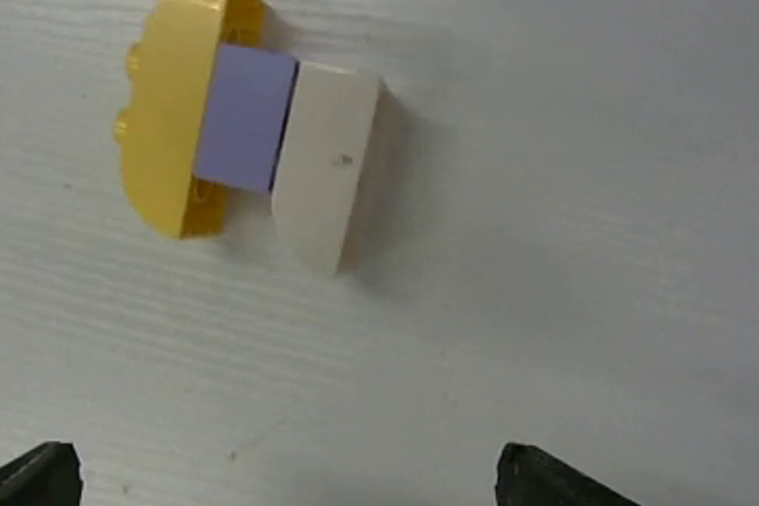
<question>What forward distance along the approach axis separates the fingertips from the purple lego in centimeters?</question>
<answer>8.6 cm</answer>
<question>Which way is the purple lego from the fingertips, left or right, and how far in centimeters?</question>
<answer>0.8 cm to the left</answer>
